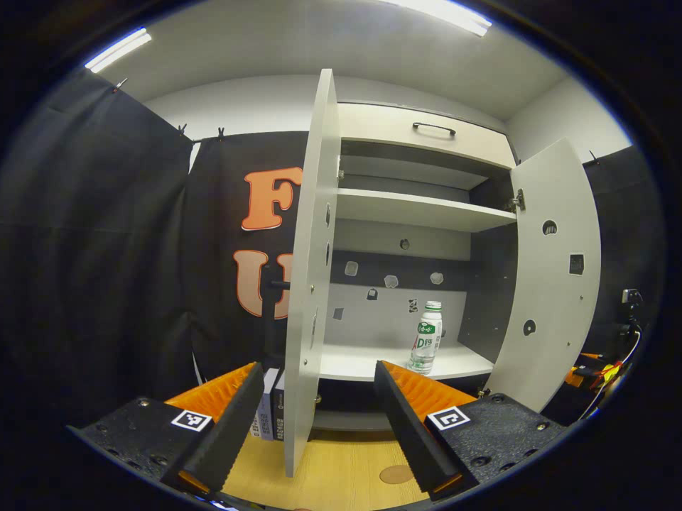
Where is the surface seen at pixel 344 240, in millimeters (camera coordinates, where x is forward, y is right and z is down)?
(732, 11, -53)

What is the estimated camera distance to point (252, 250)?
0.893 metres

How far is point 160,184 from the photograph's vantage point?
0.692 meters

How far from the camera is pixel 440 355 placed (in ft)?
1.861

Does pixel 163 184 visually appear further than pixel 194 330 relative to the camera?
No

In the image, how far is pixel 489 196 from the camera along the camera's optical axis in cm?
59.8

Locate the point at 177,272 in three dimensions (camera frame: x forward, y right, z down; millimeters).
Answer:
(796, -700, 80)

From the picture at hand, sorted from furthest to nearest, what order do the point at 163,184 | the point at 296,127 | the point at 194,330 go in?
the point at 296,127 → the point at 194,330 → the point at 163,184

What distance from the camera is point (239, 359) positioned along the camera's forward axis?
855 mm

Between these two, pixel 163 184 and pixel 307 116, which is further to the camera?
pixel 307 116

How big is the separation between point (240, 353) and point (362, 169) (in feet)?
3.219

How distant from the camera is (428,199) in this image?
473 millimetres

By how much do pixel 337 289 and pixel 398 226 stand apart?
0.311 m

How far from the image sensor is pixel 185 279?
82.1 centimetres

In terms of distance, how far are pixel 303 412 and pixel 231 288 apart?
766mm

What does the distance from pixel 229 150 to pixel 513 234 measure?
4.167 ft

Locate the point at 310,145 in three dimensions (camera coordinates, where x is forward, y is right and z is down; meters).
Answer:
(0.210, -0.030, -0.131)

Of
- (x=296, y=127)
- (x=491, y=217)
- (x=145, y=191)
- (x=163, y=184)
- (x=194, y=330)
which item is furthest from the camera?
(x=296, y=127)

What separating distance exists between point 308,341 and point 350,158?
55.8cm

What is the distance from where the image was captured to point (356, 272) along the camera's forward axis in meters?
0.724

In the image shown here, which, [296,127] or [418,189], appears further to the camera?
[296,127]

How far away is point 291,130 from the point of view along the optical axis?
1.031 m

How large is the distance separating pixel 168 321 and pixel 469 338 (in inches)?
44.79
